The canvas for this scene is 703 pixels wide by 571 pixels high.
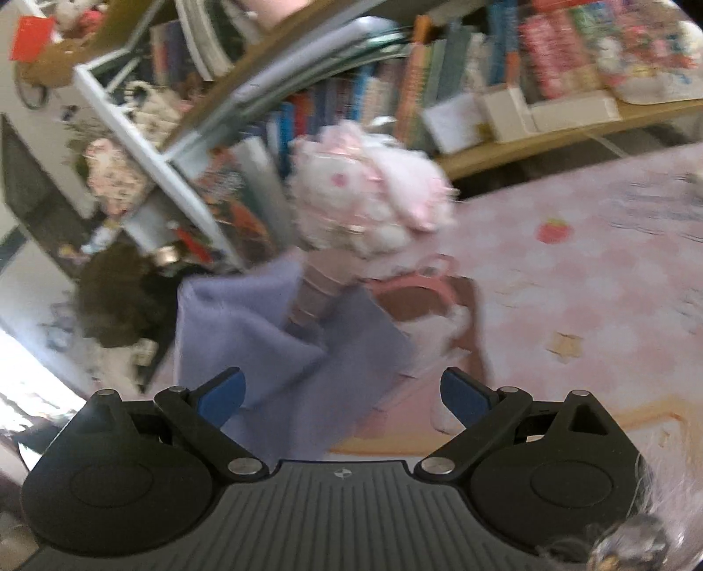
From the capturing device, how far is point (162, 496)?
0.043 meters

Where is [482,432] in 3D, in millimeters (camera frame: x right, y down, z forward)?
(33, 32, 66)

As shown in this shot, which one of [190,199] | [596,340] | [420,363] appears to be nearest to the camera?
[596,340]

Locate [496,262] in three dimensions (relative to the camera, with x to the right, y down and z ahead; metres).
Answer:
(0.159, -0.031, 0.304)

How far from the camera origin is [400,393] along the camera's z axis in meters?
0.270

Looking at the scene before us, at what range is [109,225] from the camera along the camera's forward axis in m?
0.877

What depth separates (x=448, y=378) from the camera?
0.125 m

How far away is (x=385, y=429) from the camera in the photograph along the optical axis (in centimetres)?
25.3

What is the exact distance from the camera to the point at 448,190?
1.230ft

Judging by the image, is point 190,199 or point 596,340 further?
point 190,199

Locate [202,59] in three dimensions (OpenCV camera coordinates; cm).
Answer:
(-18.6, -31.6, 33.4)

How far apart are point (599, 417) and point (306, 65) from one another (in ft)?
1.431

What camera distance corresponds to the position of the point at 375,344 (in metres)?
0.298

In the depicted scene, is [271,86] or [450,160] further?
[450,160]

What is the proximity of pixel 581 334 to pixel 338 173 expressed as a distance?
0.310m

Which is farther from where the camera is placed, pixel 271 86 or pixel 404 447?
pixel 271 86

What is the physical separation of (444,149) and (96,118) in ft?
3.089

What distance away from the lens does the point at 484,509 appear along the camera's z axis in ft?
0.136

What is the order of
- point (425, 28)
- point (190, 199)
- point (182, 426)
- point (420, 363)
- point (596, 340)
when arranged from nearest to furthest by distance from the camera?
1. point (182, 426)
2. point (596, 340)
3. point (420, 363)
4. point (425, 28)
5. point (190, 199)

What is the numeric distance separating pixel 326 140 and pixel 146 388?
0.642 metres

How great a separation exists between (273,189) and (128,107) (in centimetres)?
36.7

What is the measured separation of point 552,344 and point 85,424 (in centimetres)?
27.5

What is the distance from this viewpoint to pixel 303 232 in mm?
508
